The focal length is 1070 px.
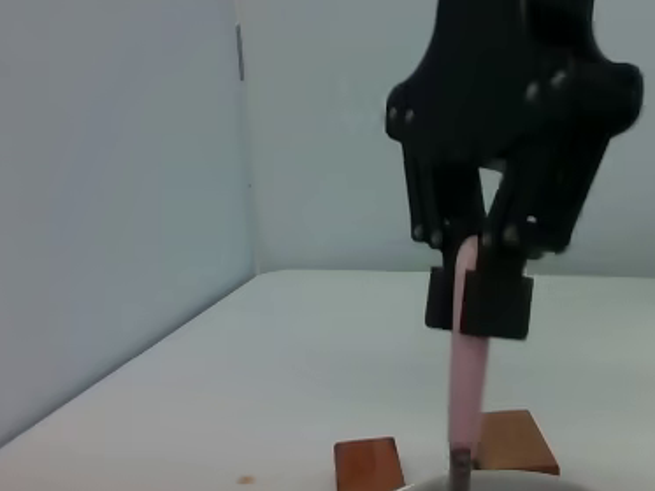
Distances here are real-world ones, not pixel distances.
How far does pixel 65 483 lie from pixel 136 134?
0.31 meters

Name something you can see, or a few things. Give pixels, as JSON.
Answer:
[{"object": "spoon", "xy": [469, 384]}]

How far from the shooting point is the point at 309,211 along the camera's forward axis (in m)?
1.03

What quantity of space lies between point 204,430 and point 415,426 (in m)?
0.13

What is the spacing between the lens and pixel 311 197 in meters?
1.03

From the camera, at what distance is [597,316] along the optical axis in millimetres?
806

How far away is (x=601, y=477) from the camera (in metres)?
0.55

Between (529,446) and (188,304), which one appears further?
(188,304)

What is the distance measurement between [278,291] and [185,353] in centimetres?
16.7

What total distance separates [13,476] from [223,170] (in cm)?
41.7

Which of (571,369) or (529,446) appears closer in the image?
(529,446)

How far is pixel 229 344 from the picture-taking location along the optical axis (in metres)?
0.82

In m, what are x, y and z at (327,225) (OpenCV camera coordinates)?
(0.000, -0.019, 1.028)

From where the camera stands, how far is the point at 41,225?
0.70 m

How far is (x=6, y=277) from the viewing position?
66.3 centimetres

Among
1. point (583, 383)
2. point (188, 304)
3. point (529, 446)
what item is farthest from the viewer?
point (188, 304)

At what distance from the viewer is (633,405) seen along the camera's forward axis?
0.64m

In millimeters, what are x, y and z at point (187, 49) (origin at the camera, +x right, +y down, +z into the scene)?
(-118, -165, 902)
